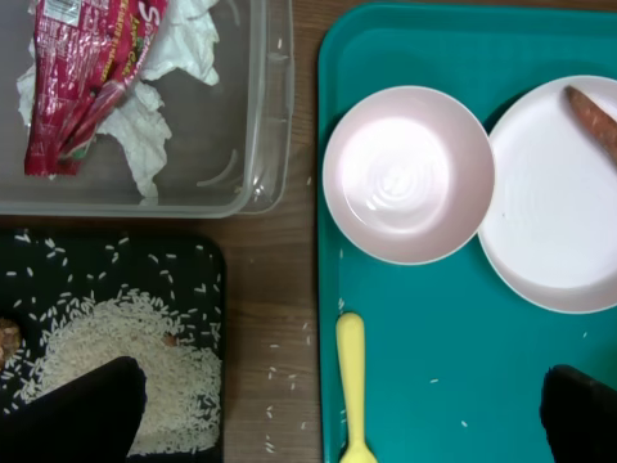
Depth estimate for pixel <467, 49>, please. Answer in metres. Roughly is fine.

0.32 metres

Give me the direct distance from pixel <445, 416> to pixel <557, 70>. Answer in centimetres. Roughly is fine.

30 centimetres

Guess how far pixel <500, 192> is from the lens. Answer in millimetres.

320 millimetres

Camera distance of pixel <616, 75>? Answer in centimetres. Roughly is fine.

32 centimetres

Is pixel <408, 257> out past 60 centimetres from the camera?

No

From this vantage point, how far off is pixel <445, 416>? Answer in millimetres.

336 millimetres

